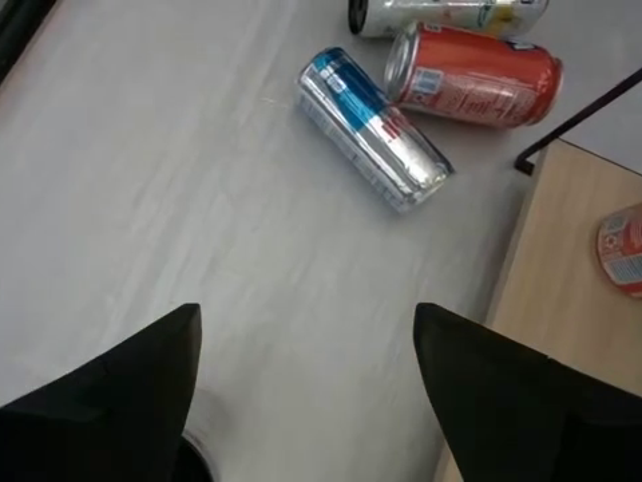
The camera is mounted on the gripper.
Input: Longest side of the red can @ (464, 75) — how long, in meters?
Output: Roughly 0.127 meters.
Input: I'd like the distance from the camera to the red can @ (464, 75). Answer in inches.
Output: Roughly 12.4 inches.
